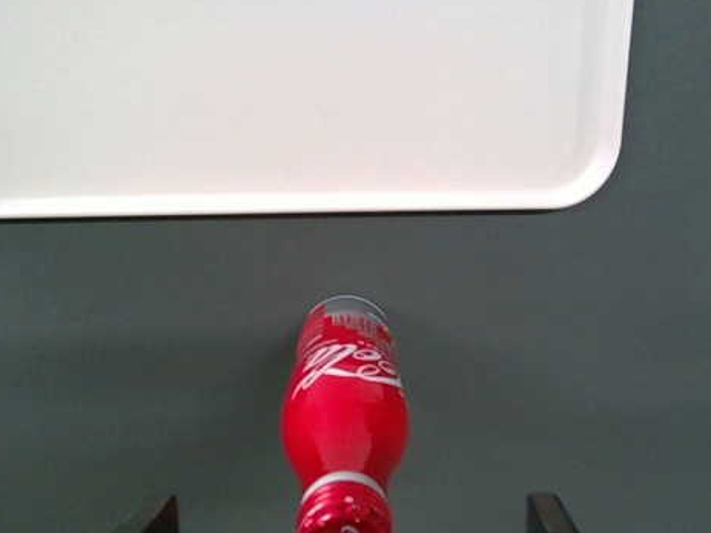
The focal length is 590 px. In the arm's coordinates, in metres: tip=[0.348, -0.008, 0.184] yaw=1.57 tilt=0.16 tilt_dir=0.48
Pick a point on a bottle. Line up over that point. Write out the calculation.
Bottle: pixel (343, 415)
Spot straight below the gripper: (344, 392)
Error right in the image: about -0.001 m
Error up in the image: about -0.006 m
Image right, in the arm's axes = (cos(yaw), sin(yaw)) = (cos(1.57), sin(1.57)) = (0.001, 1.000)
Image up, in the arm's axes = (-sin(yaw), cos(yaw)) = (-1.000, 0.001)
Move = error right * image right + error up * image up = -0.001 * (0.001, 1.000) + (-0.006) * (-1.000, 0.001) = (0.006, -0.001) m
Goal = tip + move = (0.348, -0.008) + (0.006, -0.001) = (0.354, -0.009) m
Length of the move = sqrt(0.006^2 + (-0.001)^2) = 0.006 m
Lined up to begin with (within 0.02 m)? 0.006 < 0.02, so yes
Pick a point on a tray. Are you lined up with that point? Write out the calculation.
Tray: pixel (88, 74)
Spot straight below the gripper: (344, 392)
Error right in the image: about -0.122 m
Error up in the image: about 0.128 m
Image right, in the arm's axes = (cos(yaw), sin(yaw)) = (cos(1.57), sin(1.57)) = (0.001, 1.000)
Image up, in the arm's axes = (-sin(yaw), cos(yaw)) = (-1.000, 0.001)
Move = error right * image right + error up * image up = -0.122 * (0.001, 1.000) + 0.128 * (-1.000, 0.001) = (-0.128, -0.122) m
Goal = tip + move = (0.348, -0.008) + (-0.128, -0.122) = (0.220, -0.130) m
Length of the move = sqrt((-0.128)^2 + (-0.122)^2) = 0.177 m
Lined up (within 0.02 m)? 0.177 >= 0.02, so no
